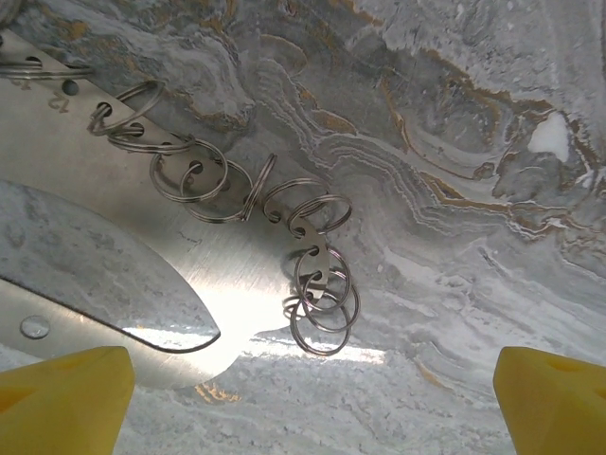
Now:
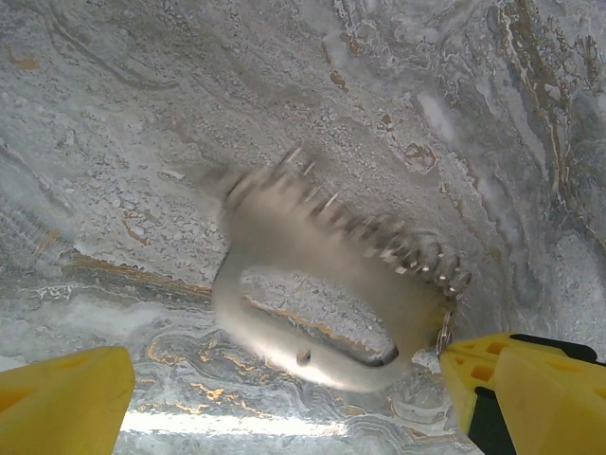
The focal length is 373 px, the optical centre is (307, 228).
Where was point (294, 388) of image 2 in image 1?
[224, 53]
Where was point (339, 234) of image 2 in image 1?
out of view
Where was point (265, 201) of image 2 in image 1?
out of view
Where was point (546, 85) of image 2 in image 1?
out of view
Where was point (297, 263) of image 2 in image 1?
out of view
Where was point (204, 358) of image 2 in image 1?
out of view
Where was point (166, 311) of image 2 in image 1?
out of view
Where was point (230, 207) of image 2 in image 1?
out of view
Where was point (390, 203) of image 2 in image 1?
out of view
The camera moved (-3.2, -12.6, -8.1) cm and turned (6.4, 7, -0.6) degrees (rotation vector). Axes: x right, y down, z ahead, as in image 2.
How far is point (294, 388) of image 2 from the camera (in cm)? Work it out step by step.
In image 1: (224, 53)
Lens distortion: small
Without the rotation = (224, 53) rotated by (-6.4, -7, 0.6) degrees = (181, 95)
Parallax in y = 95 − 388 = -293 px
Pixels from centre = 95 − 228 = -133 px
Depth = (focal length × move down − pixels from centre × move ahead) / parallax = (373 × (-12.6) − (-133) × (-8.1)) / (-293) = (-4699.8 − 1077.3) / (-293) = -5777.1 / (-293) = 19.7 cm
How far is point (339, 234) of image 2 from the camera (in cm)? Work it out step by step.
In image 1: out of view, so can't triangulate
Depth ≈ 19.7 cm
